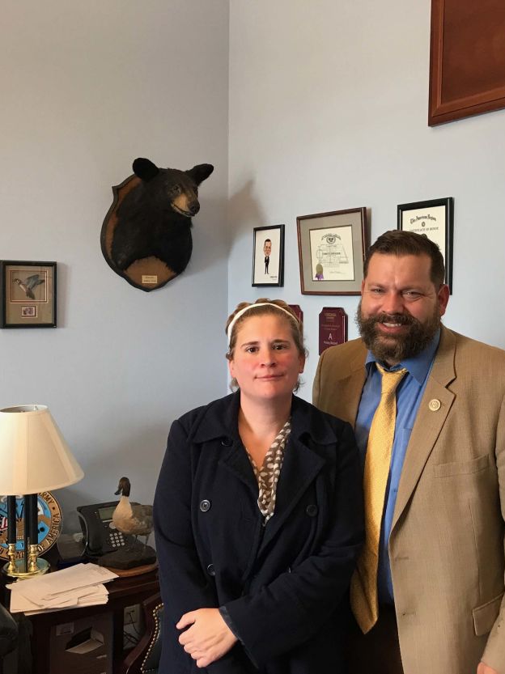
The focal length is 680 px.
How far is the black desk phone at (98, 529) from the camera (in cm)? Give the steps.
Edge pixels: (86, 505), (96, 559)
True size parallel to the image plane ≈ 20.1 cm
Size in pixels = √((96 − 86)² + (559 − 505)²) = 55 px
Depth = focal length × true size ÷ size in pixels = 680 × 20.1 ÷ 55 = 248.5 cm
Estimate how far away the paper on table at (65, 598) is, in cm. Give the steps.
Edge pixels: (13, 605), (108, 595)
True size parallel to the image plane ≈ 29.9 cm
Size in pixels = √((108 − 13)² + (605 − 595)²) = 96 px
Depth = focal length × true size ÷ size in pixels = 680 × 29.9 ÷ 96 = 211.8 cm
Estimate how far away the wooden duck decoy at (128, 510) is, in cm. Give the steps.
Edge pixels: (127, 477), (127, 534)
True size parallel to the image plane ≈ 20.8 cm
Size in pixels = 534 − 477 = 57 px
Depth = focal length × true size ÷ size in pixels = 680 × 20.8 ÷ 57 = 248.1 cm
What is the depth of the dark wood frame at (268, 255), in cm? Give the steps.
Edge pixels: (269, 225), (267, 286)
True size parallel to the image plane ≈ 24.3 cm
Size in pixels = √((269 − 267)² + (286 − 225)²) = 61 px
Depth = focal length × true size ÷ size in pixels = 680 × 24.3 ÷ 61 = 270.9 cm
